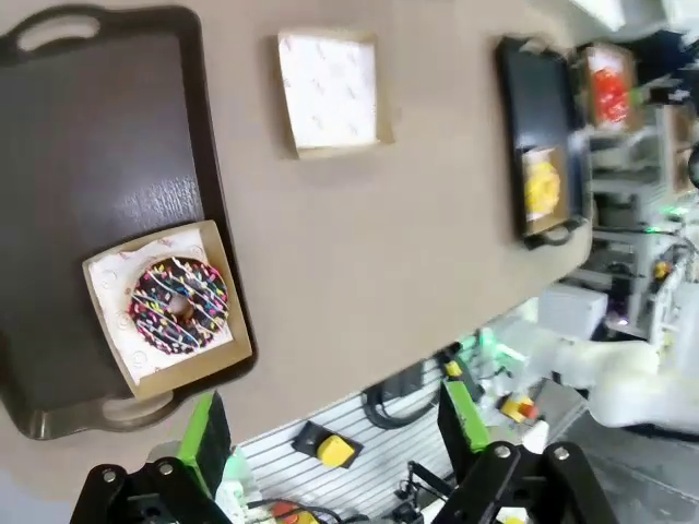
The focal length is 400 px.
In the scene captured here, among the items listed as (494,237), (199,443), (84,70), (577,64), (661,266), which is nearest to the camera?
(199,443)

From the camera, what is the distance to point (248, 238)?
40.7cm

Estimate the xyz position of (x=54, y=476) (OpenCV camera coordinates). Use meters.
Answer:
(-0.342, 0.243, 0.319)

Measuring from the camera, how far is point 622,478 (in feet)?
8.124

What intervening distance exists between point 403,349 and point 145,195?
394 millimetres

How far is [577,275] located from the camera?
6.860 ft

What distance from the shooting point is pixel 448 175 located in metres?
0.544

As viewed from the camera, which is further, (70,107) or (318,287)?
(318,287)

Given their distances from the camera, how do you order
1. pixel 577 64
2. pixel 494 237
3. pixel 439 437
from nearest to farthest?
pixel 494 237 → pixel 577 64 → pixel 439 437

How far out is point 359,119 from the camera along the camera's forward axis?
1.474 ft

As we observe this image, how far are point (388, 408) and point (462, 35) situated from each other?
0.695 metres

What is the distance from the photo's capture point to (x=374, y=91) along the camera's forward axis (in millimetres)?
453

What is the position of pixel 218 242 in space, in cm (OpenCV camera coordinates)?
(-12.2, -2.3, 35.8)

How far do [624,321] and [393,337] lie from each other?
6.826 ft

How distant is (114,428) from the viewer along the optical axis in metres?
0.330

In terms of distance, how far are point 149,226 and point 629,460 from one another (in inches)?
155.11

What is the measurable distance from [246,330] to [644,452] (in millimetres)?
3900

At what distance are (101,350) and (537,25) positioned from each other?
0.891 m

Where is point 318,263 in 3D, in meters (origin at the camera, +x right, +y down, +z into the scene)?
(-0.035, -0.004, 0.457)

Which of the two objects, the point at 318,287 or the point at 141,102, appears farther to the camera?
the point at 318,287

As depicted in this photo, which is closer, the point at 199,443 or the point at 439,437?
the point at 199,443

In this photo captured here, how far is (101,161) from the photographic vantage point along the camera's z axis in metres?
0.308

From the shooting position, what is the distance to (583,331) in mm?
1835
